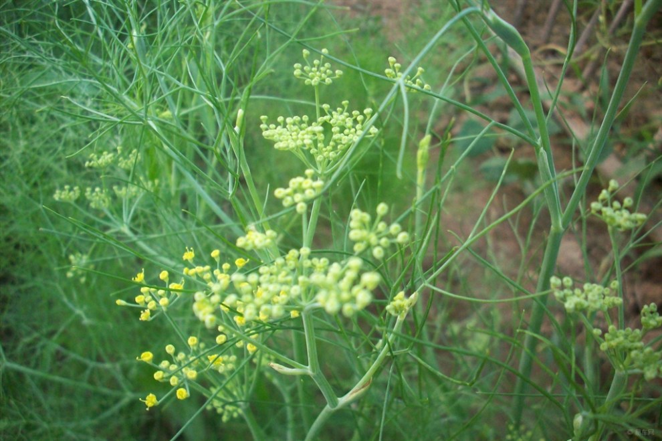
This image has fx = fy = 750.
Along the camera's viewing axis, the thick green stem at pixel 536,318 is 11.1 in out.
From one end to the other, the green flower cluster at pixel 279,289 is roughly 2.7 in.
